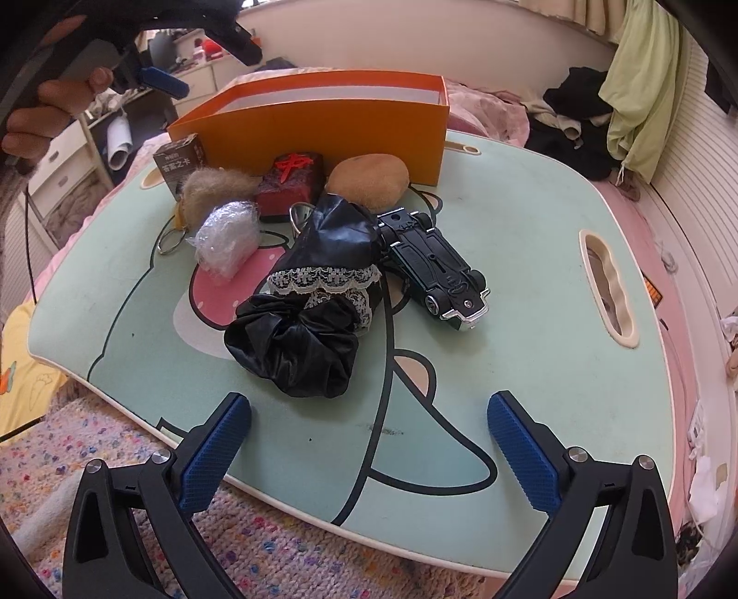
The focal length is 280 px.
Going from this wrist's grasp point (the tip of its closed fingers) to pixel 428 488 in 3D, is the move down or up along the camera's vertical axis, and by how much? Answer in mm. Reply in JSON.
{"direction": "down", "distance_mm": 32}

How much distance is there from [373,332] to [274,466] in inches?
2.95

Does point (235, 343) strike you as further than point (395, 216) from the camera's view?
No

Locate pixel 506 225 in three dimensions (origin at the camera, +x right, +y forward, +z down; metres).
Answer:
(0.096, 0.177, -0.062)

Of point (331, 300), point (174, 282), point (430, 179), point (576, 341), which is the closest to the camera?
point (331, 300)

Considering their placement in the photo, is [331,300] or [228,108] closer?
[331,300]

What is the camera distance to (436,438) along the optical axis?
0.346 ft

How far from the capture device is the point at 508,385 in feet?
0.383

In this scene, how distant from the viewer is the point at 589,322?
0.133 metres

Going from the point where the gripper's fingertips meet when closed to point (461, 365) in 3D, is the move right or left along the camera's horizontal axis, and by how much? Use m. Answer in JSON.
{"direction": "right", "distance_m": 0.041}

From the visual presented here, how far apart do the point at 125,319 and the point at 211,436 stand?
130 mm

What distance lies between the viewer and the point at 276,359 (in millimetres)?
100

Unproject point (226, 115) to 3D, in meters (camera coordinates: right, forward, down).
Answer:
(-0.105, 0.152, -0.146)

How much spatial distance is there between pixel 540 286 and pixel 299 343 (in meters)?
0.139

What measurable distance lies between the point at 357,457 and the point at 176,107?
1823 millimetres

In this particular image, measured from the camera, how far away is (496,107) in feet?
2.009

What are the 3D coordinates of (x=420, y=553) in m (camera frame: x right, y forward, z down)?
(0.020, 0.079, 0.093)

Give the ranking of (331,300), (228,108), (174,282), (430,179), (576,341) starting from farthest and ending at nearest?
1. (228,108)
2. (430,179)
3. (174,282)
4. (576,341)
5. (331,300)

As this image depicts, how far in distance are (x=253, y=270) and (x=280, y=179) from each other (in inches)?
2.37

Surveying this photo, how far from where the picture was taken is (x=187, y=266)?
15.8cm

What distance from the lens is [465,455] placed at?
10.1cm

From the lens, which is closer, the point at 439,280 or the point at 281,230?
the point at 439,280

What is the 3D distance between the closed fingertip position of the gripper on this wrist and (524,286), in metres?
0.105

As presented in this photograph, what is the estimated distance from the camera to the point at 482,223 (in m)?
0.176

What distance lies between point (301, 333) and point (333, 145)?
14.3 cm

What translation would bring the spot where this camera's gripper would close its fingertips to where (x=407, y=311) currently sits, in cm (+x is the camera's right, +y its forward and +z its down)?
(1.7, 0.9, -3.7)

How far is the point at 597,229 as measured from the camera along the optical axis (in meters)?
0.183
